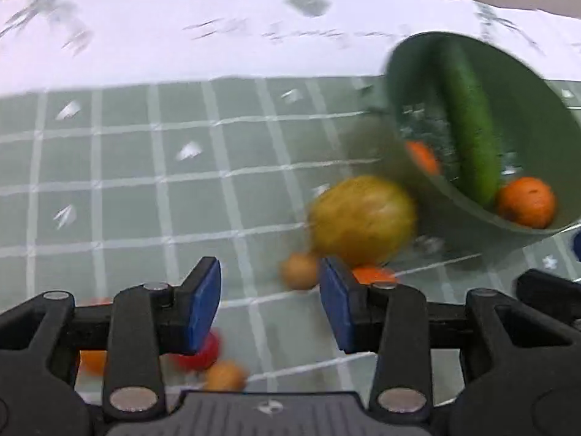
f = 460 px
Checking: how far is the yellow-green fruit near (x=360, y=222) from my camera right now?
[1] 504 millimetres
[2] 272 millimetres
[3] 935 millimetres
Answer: 2
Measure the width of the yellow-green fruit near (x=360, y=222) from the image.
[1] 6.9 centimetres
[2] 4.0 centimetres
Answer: 1
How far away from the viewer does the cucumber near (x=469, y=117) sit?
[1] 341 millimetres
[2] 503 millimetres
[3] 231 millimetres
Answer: 1
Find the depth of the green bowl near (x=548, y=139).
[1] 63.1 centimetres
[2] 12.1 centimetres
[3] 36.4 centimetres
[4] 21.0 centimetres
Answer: 3
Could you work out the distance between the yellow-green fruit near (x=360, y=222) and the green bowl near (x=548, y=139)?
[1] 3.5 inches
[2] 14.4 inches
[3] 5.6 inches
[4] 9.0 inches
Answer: 4
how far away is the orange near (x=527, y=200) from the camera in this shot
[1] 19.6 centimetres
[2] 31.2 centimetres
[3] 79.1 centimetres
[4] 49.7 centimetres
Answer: 2
